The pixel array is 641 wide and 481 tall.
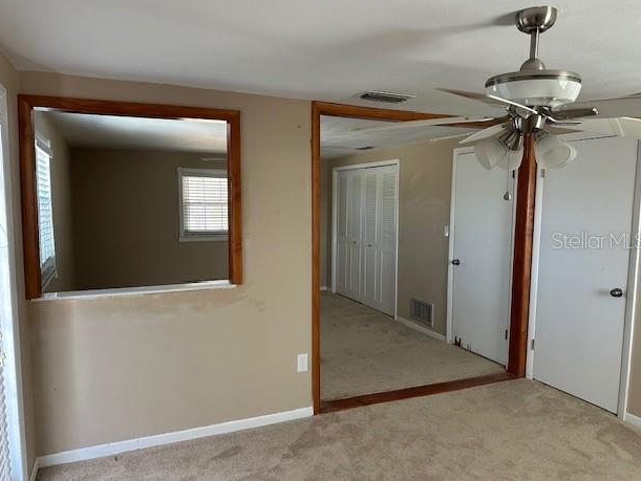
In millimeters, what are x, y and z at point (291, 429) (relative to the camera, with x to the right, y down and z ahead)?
(-190, 1217, 2866)

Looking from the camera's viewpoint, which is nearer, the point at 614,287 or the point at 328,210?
the point at 614,287

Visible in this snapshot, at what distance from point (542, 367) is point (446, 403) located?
98 centimetres

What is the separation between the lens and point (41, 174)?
3.27 meters

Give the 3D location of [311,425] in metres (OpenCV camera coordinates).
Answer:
(-0.06, 1.21, 2.91)

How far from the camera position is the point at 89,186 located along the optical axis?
223 inches

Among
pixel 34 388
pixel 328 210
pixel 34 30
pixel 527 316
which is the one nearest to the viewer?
pixel 34 30

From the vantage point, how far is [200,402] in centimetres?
275

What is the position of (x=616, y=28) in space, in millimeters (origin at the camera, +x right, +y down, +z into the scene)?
(1085, -778, 1646)

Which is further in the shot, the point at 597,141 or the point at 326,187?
the point at 326,187

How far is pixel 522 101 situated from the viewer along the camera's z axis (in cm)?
138

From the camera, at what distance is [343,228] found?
22.5 feet

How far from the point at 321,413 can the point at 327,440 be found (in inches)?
13.5

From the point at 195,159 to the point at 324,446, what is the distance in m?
4.42

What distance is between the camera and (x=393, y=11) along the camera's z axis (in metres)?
1.52

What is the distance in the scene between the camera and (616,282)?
308cm

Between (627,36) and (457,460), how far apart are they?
222 cm

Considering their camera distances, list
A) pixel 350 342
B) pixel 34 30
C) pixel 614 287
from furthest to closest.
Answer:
pixel 350 342 > pixel 614 287 > pixel 34 30

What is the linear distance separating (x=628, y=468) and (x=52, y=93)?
3703mm

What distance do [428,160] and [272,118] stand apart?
2.53 meters

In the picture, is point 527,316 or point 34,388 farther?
point 527,316

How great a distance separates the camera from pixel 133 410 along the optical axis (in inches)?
103

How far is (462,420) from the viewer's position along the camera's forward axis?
2.99 m
